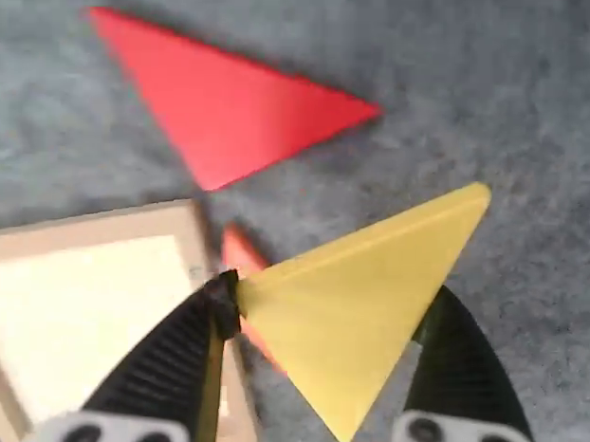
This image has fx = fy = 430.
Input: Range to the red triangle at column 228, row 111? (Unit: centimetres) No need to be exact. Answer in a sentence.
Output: I'd say 14 centimetres.
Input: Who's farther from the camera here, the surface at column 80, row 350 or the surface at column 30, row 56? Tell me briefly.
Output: the surface at column 80, row 350
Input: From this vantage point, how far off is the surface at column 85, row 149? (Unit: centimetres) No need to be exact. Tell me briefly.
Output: About 16 centimetres from the camera.
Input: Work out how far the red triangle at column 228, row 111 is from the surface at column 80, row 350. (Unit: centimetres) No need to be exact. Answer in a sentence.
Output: I'd say 13 centimetres.
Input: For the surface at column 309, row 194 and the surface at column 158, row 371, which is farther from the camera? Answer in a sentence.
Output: It would be the surface at column 309, row 194.
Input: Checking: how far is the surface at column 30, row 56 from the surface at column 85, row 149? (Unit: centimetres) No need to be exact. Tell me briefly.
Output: Estimated: 4 centimetres.
